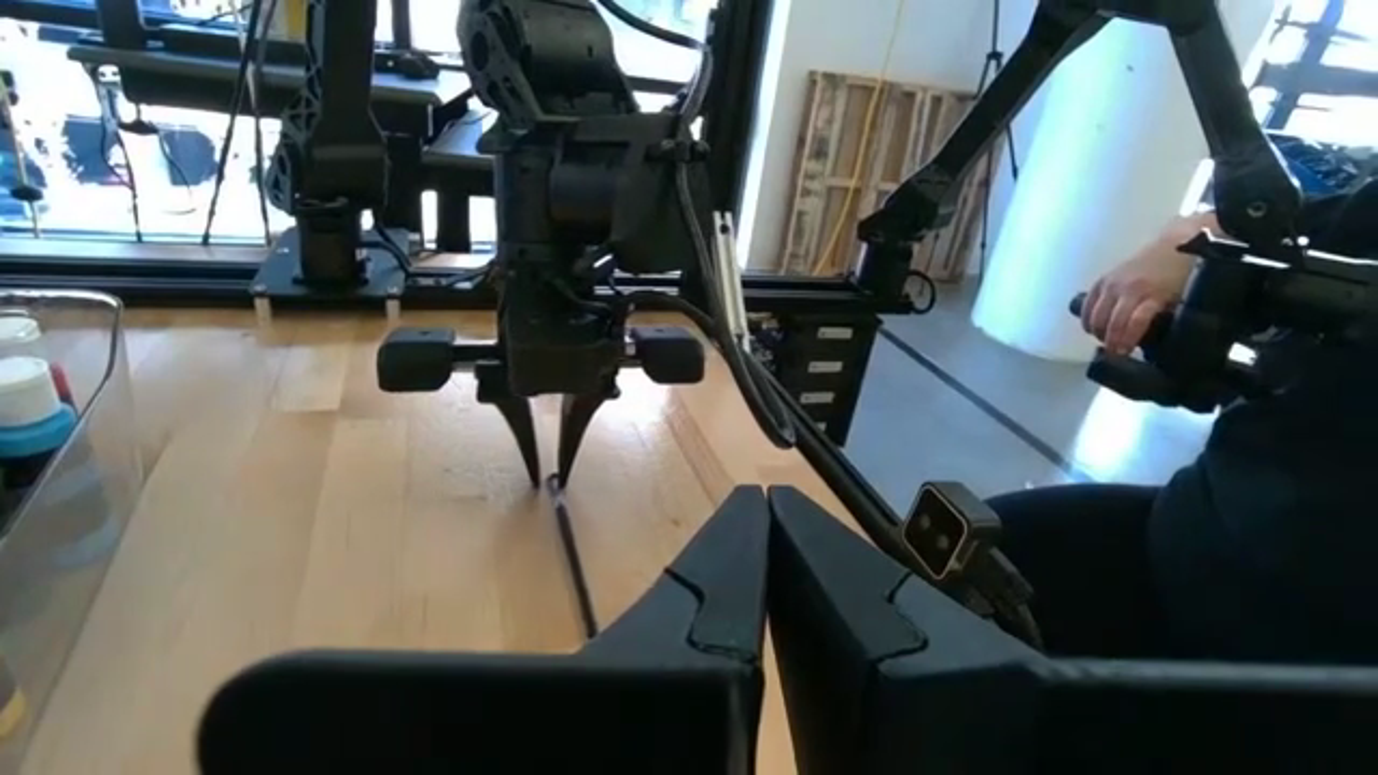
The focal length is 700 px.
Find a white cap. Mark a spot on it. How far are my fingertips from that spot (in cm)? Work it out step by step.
Where the fingertips would meet: at (760, 516), depth ≈ 11.0 cm
White cap: at (31, 401), depth ≈ 30.1 cm
Ahead = object depth - fingertip depth = 30.1 - 11.0 = 19.1 cm
Right of the fingertips ≈ -30.0 cm
Down from the fingertips ≈ -1.6 cm
Total distance = √(ahead² + right² + down²) = √(19.1² + (-30.0)² + (-1.6)²) = 35.6 cm
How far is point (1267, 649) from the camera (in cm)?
56.9
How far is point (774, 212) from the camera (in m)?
3.613
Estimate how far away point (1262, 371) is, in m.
0.514
